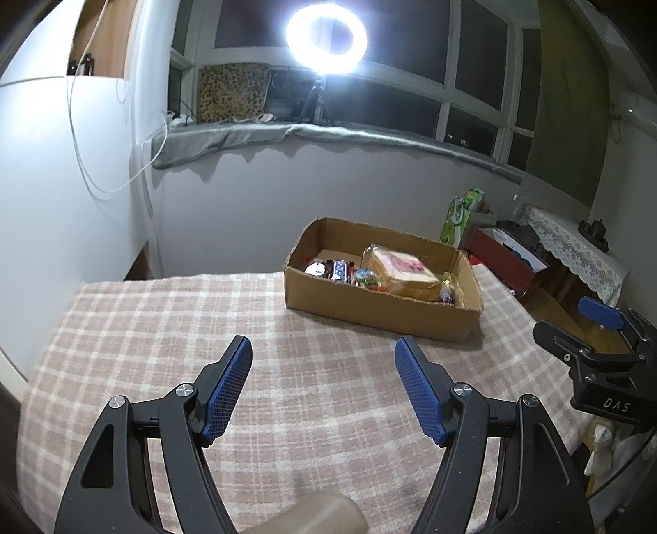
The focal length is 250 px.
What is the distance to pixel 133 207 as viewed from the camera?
558mm

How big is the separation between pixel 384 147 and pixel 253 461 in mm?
815

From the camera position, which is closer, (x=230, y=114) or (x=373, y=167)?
(x=373, y=167)

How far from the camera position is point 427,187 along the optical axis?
2.707 feet

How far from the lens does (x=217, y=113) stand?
1005 mm

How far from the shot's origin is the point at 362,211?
820 millimetres

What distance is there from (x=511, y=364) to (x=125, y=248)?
34.00 inches

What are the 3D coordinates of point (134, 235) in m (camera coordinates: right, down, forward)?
(-0.553, -0.111, 0.583)

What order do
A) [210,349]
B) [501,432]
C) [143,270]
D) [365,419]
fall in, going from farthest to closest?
[143,270] > [210,349] > [365,419] > [501,432]

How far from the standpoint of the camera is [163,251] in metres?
0.721

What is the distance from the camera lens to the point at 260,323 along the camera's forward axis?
0.998ft

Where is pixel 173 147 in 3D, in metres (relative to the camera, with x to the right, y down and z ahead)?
(-0.416, -0.349, 0.548)

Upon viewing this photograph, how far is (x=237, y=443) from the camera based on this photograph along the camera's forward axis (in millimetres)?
178

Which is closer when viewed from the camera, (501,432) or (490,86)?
(501,432)

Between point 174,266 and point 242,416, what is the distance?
0.726 meters

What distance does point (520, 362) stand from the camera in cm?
26.5

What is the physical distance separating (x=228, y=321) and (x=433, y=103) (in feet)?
5.931

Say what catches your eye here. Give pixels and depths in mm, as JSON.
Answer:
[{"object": "pink checked tablecloth", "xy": [172, 321], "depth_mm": 282}, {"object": "brown cardboard box", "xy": [381, 316], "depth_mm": 296}]
